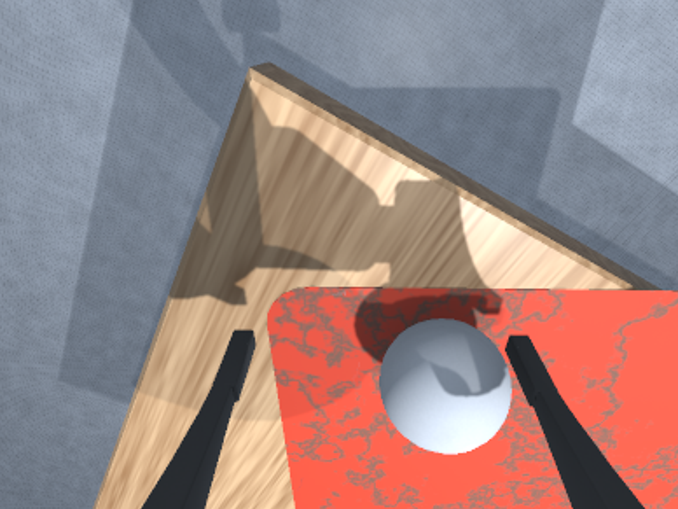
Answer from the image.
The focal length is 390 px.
Quick sanity check: the ball @ (444, 385) more than 2.1 in out from the camera? Yes
Depth difference? pixel (275, 480) vs. pixel (301, 341). No need to be exact. Reply in plain English. I'd say 2 in.
Does the gap between the lens and pixel (467, 301) exceed 3.1 in? Yes
How far away does pixel (128, 319) sit from the point where this was shot? No need to be exact. Reply in plain English. About 53 in.
